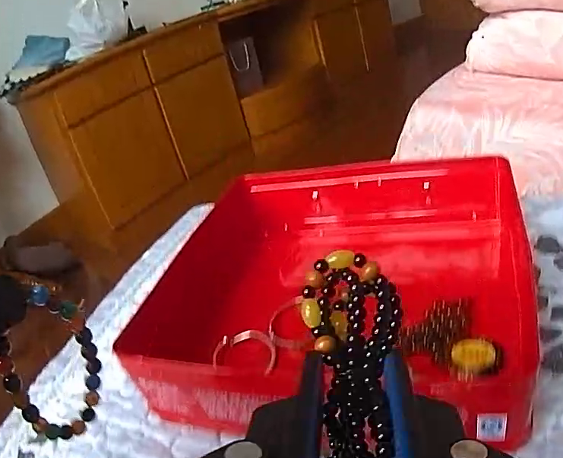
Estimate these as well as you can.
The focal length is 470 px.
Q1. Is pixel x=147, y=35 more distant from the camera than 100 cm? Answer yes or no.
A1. Yes.

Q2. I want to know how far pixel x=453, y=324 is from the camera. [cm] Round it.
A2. About 28 cm.

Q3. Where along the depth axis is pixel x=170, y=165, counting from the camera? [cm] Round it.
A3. About 178 cm.

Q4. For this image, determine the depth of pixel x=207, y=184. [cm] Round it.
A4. About 185 cm.

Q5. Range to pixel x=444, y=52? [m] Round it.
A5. About 2.90 m.

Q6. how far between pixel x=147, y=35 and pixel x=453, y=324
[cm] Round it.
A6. About 164 cm.

